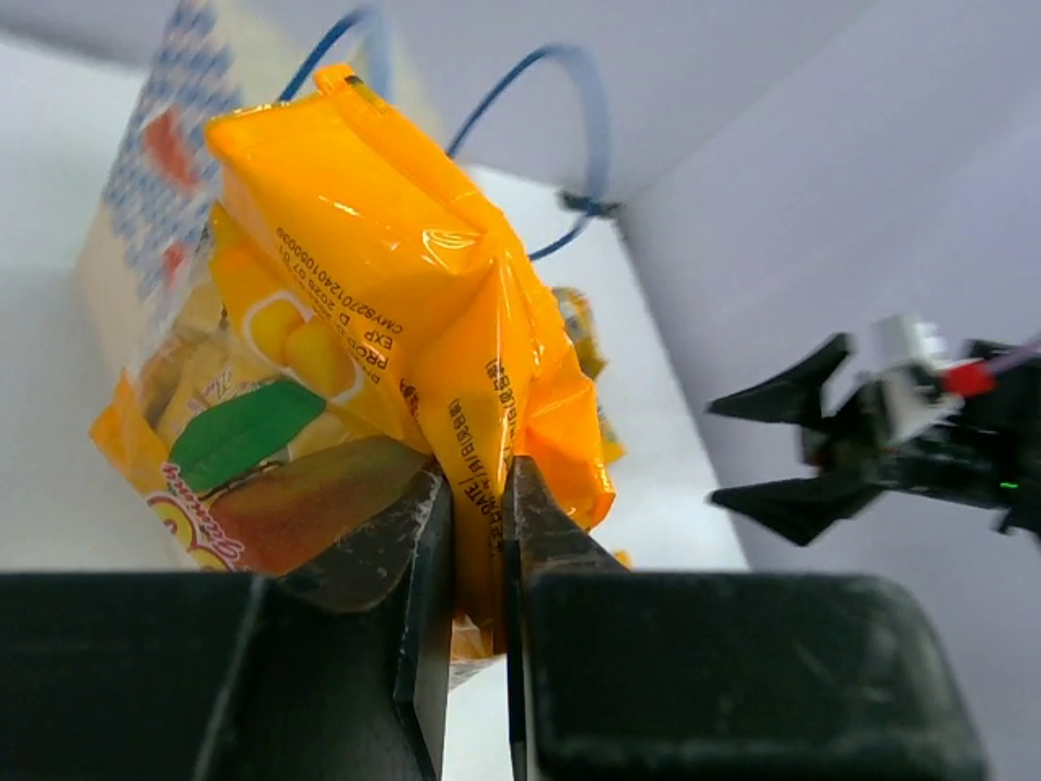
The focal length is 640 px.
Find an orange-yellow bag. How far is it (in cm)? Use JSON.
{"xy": [374, 288], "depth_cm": 12.5}
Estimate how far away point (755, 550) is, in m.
0.885
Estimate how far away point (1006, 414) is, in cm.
43.3
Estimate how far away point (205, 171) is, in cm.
31.9
